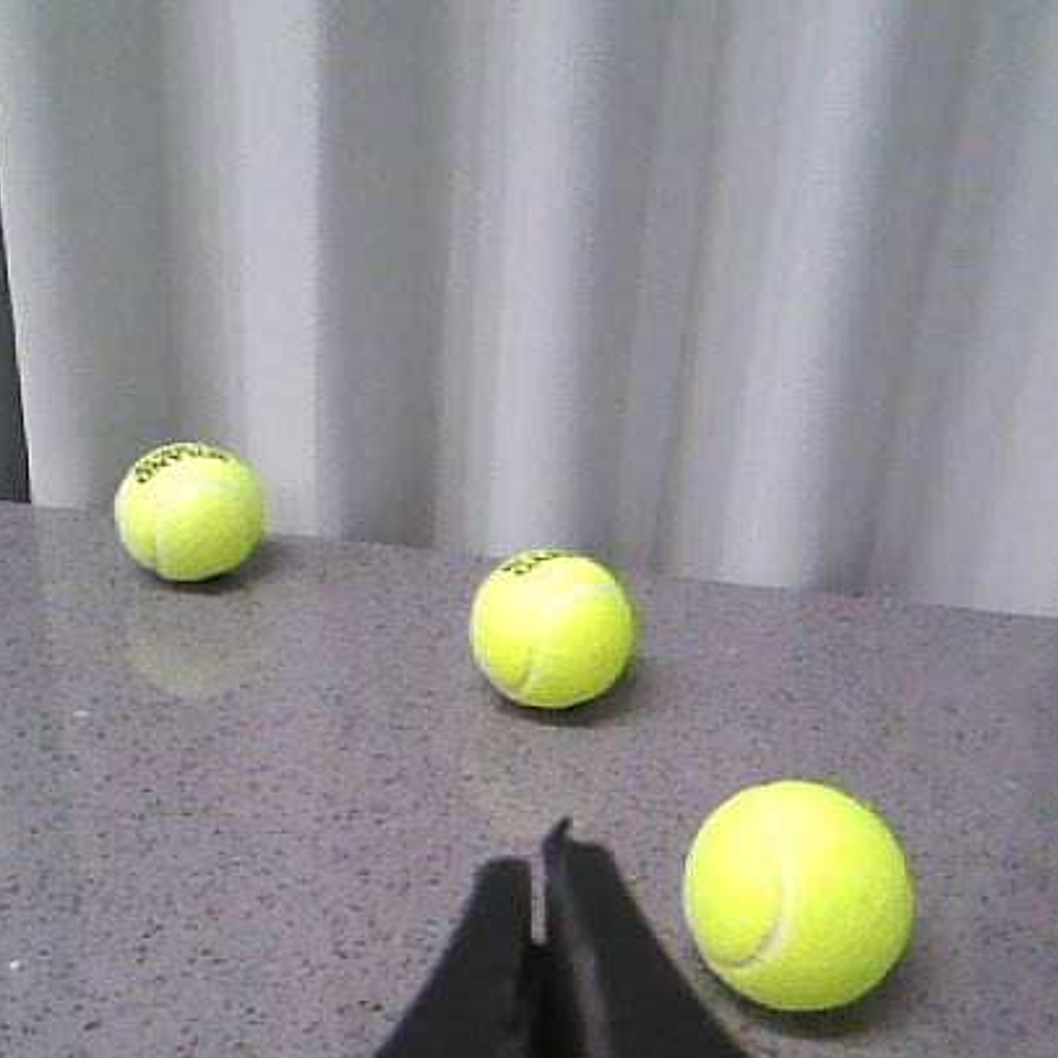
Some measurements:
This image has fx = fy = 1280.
the ball at (798,895) width (real) (cm): 6.5
